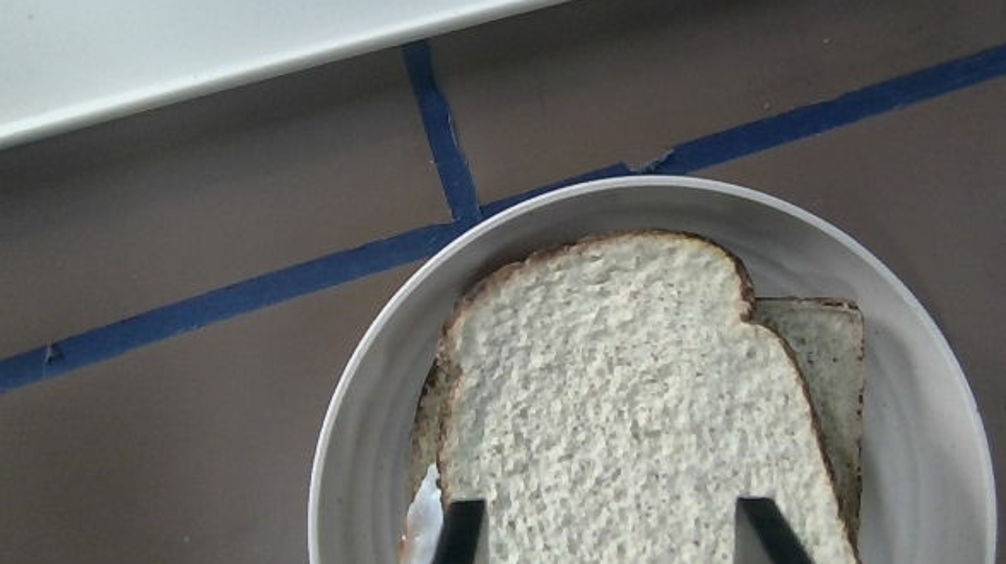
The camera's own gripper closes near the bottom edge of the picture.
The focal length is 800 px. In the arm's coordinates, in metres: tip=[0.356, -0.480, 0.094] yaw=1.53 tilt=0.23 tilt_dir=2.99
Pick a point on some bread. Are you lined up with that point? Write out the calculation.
Bread: at (633, 426)
Where the gripper would land: (593, 499)
Gap right in the picture ≈ 0.011 m
Gap up in the picture ≈ 0.018 m
Picture right, in the arm's axes = (cos(yaw), sin(yaw)) = (cos(1.53), sin(1.53)) = (0.041, 0.999)
Picture up, in the arm's axes = (-sin(yaw), cos(yaw)) = (-0.999, 0.041)
Move = gap right × picture right + gap up × picture up = 0.011 × (0.041, 0.999) + 0.018 × (-0.999, 0.041) = (-0.018, 0.012) m
New position = tip + move = (0.356, -0.480) + (-0.018, 0.012) = (0.338, -0.468) m
Distance to move = √((-0.018)² + 0.012²) = 0.022 m
Lined up (within 0.02 m)? 0.022 ≥ 0.02, so no
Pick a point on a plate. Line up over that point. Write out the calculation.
Plate: at (370, 446)
Where the gripper would land: (593, 499)
Gap right in the picture ≈ -0.065 m
Gap up in the picture ≈ 0.011 m
Picture right, in the arm's axes = (cos(yaw), sin(yaw)) = (cos(1.53), sin(1.53)) = (0.041, 0.999)
Picture up, in the arm's axes = (-sin(yaw), cos(yaw)) = (-0.999, 0.041)
Move = gap right × picture right + gap up × picture up = -0.065 × (0.041, 0.999) + 0.011 × (-0.999, 0.041) = (-0.014, -0.064) m
New position = tip + move = (0.356, -0.480) + (-0.014, -0.064) = (0.342, -0.544) m
Distance to move = √((-0.014)² + (-0.064)²) = 0.066 m
Lined up before the move (within 0.02 m)? 0.066 ≥ 0.02, so no
